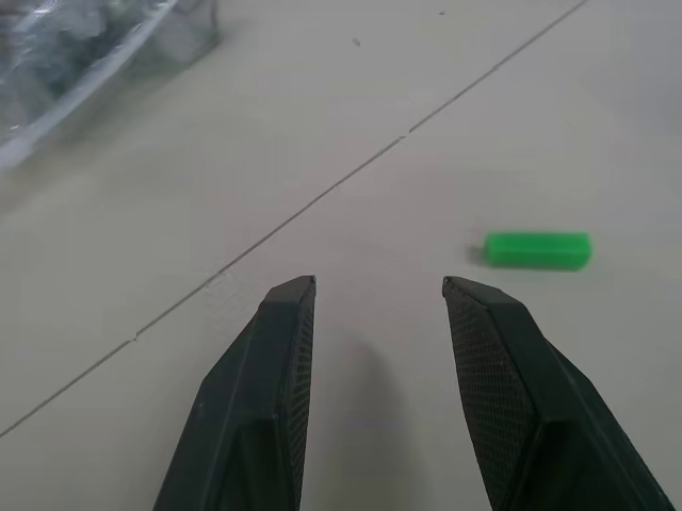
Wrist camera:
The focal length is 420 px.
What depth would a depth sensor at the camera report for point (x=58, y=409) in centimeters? 12.9
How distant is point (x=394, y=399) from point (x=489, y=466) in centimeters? 3.4
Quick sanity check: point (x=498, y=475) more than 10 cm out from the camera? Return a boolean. false
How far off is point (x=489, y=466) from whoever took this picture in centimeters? 7.2
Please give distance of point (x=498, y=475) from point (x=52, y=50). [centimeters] 24.9
